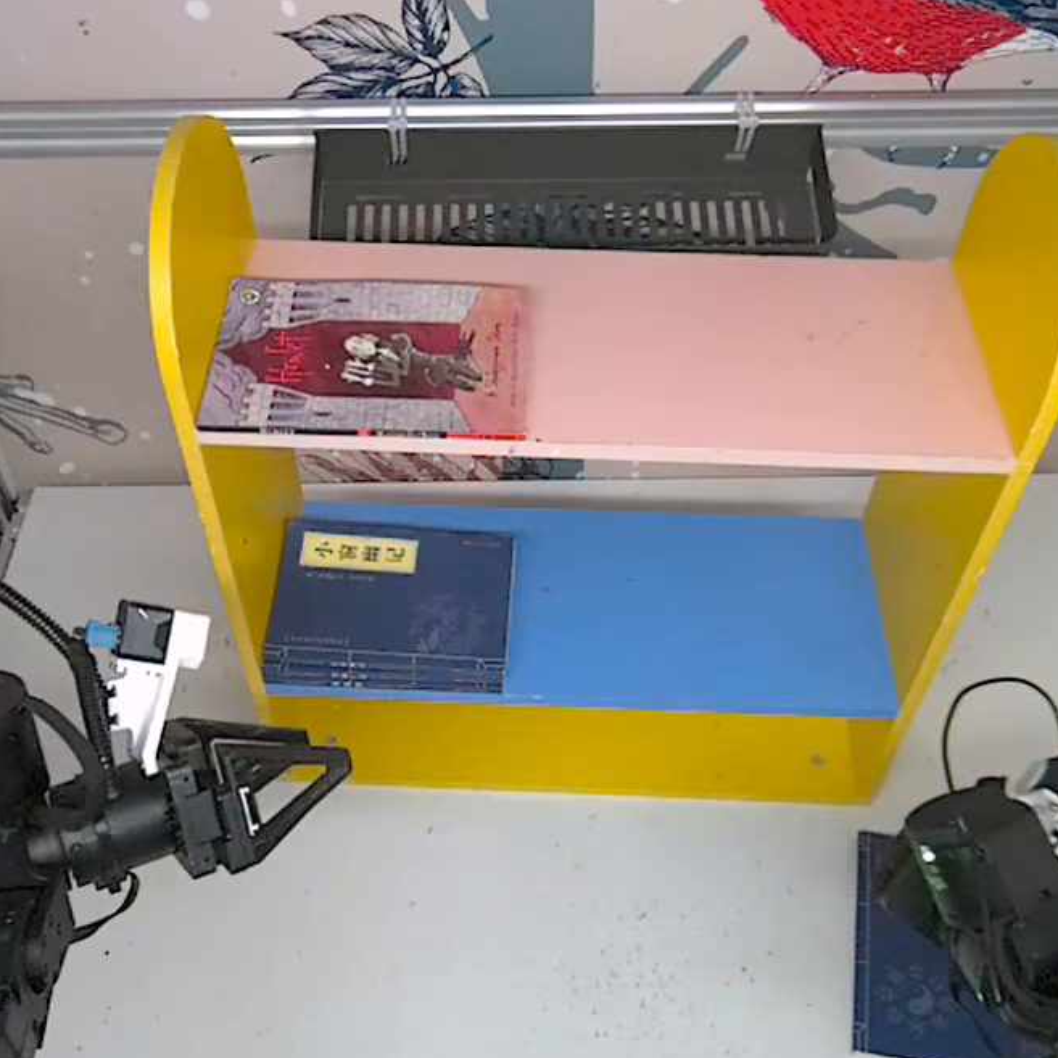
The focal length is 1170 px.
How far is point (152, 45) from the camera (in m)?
0.913
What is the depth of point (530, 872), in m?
0.952
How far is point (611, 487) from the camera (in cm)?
125.2
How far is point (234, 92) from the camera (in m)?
0.950
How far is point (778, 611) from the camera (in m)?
0.944
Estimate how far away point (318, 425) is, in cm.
69.6
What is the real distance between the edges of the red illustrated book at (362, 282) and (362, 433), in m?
0.121
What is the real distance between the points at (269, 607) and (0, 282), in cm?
44.4
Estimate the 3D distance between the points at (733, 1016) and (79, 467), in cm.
84.7
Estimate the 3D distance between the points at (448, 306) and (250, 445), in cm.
15.8
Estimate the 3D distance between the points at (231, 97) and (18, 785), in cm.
62.3
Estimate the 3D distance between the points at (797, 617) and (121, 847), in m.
0.554
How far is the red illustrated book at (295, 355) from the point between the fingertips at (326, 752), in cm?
24.8
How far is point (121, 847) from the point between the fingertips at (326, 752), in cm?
12.9
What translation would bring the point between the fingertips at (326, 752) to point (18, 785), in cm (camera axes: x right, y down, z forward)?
-13.6, 0.0, -11.4
